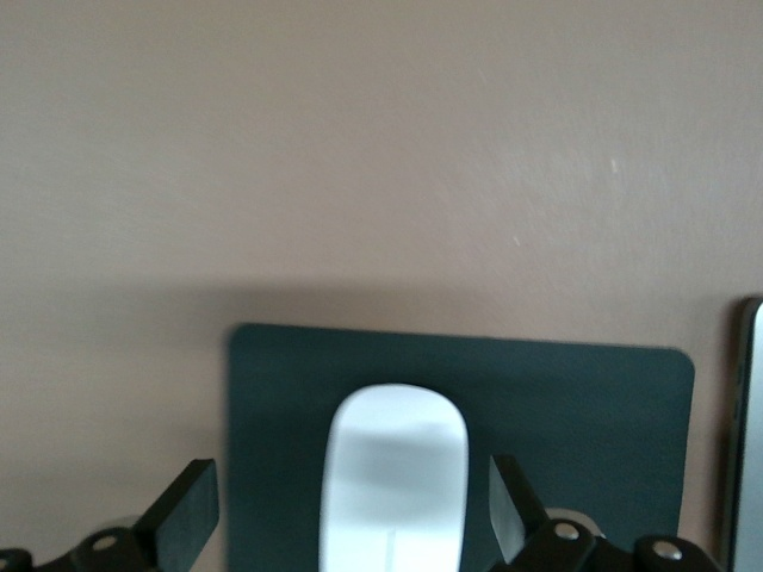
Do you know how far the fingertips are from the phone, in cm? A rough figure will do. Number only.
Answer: 17
